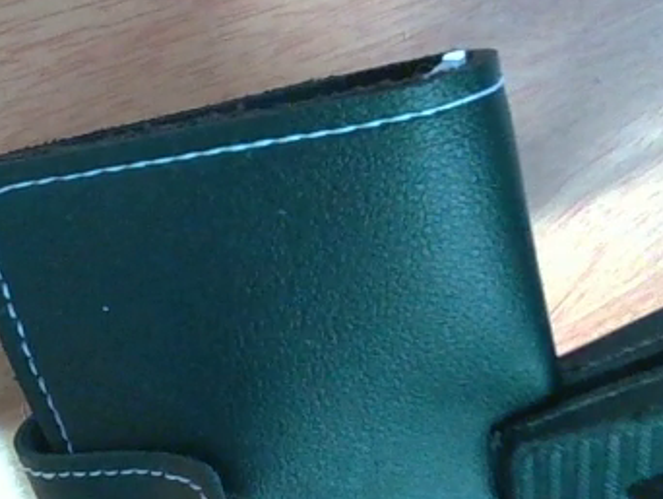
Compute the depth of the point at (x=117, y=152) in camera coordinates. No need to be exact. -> 9 cm
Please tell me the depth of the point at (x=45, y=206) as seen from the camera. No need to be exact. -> 9 cm
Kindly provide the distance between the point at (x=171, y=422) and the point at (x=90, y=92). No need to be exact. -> 6 cm
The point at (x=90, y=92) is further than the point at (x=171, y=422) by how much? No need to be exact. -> 2 cm
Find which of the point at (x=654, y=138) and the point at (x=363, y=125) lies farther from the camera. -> the point at (x=654, y=138)
